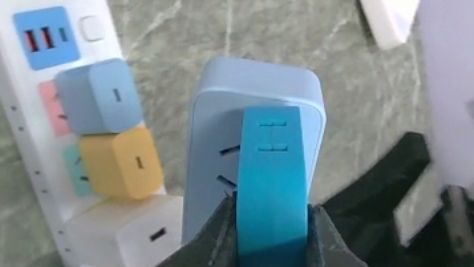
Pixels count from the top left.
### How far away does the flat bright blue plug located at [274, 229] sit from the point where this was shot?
4.7 inches

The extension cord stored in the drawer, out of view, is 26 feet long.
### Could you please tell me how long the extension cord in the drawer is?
26 feet

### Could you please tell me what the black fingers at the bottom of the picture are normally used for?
Gripping and holding objects

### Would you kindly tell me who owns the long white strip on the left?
I can't tell from the photo

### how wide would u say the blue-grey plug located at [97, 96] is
1.8 inches

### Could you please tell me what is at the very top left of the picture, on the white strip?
A flat blue square with two red slots

